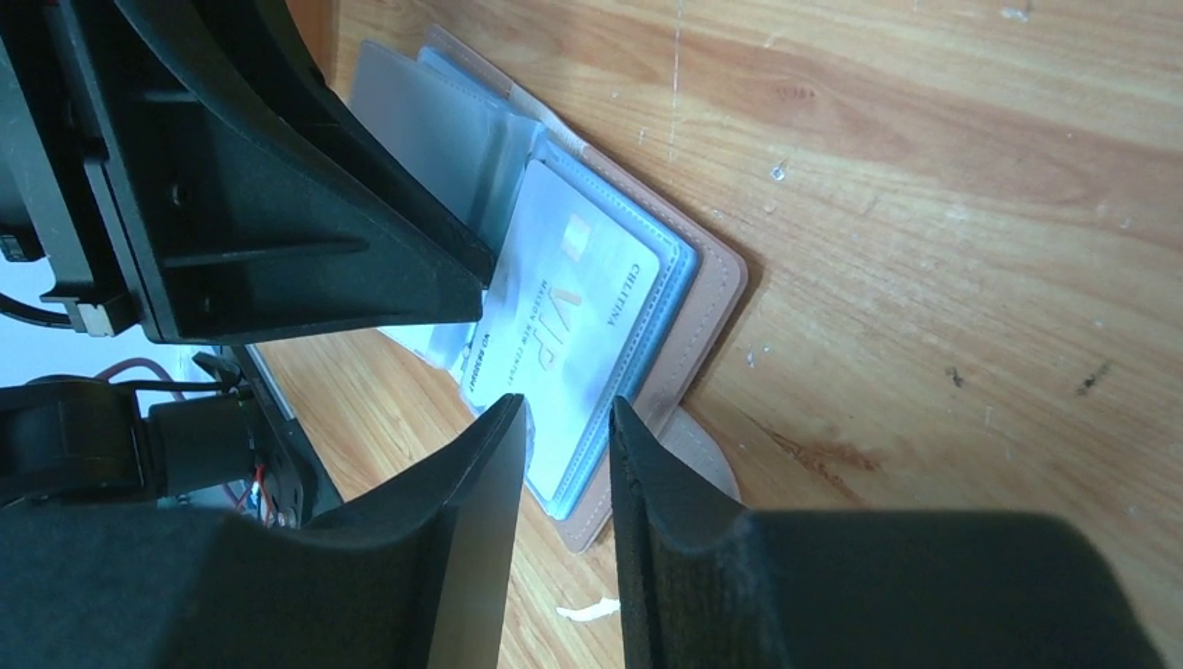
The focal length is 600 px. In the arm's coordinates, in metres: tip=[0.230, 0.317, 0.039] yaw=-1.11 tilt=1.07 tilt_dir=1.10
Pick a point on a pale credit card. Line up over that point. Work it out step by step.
Pale credit card: at (576, 271)
Going straight down, the gripper lands at: (625, 397)
Offset right in the image: about -0.006 m
Offset up in the image: about 0.034 m
Image right, in the arm's axes = (cos(yaw), sin(yaw)) = (cos(-1.11), sin(-1.11)) = (0.445, -0.896)
Image up, in the arm's axes = (-sin(yaw), cos(yaw)) = (0.896, 0.445)
Move = offset right * image right + offset up * image up = -0.006 * (0.445, -0.896) + 0.034 * (0.896, 0.445) = (0.028, 0.021) m
Target = tip + move = (0.230, 0.317) + (0.028, 0.021) = (0.258, 0.338) m
Length of the move = sqrt(0.028^2 + 0.021^2) = 0.035 m
Lined up to begin with (within 0.02 m)? 0.035 >= 0.02, so no
